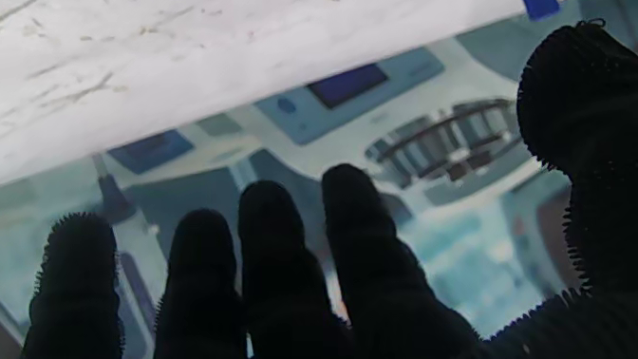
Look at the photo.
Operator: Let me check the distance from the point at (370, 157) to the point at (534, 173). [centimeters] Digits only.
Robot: 29.0
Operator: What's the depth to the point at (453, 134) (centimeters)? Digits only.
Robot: 80.8
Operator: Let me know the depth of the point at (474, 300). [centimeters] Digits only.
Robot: 79.3
